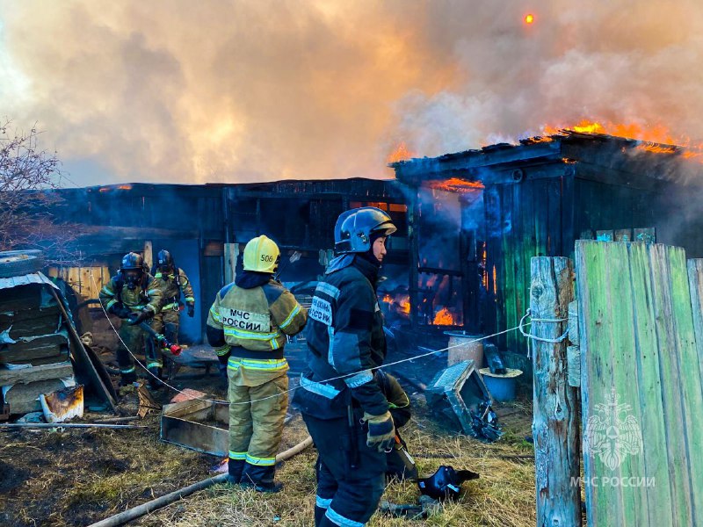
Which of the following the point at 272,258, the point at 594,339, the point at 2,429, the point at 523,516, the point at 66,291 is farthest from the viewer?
the point at 66,291

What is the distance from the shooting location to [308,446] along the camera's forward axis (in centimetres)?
548

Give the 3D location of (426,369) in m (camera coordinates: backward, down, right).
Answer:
(-9.18, 2.13, 1.51)

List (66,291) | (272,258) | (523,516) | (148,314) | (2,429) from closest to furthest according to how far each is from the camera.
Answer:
(523,516)
(272,258)
(2,429)
(148,314)
(66,291)

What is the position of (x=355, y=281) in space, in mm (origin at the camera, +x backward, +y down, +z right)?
(-3158, 125, 27)

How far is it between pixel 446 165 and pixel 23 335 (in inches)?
303

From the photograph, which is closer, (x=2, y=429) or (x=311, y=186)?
(x=2, y=429)

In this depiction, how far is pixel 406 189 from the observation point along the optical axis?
10.9 meters

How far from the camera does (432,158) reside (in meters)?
9.19

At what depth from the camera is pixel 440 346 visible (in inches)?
392

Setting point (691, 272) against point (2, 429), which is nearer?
point (691, 272)

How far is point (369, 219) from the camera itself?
3367mm

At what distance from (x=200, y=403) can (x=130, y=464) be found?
3.87 ft

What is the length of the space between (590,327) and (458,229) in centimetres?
843

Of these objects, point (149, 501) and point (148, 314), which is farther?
point (148, 314)

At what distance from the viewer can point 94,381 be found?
6.91 m

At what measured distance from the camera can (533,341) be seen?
104 inches

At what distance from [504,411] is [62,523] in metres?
5.58

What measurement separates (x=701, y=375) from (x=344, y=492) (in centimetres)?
233

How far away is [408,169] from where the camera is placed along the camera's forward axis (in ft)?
33.2

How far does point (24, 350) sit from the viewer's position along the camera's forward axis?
6.40 metres

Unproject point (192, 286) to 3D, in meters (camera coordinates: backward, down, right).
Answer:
(-12.59, 0.64, -4.37)

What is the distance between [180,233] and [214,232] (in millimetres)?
841
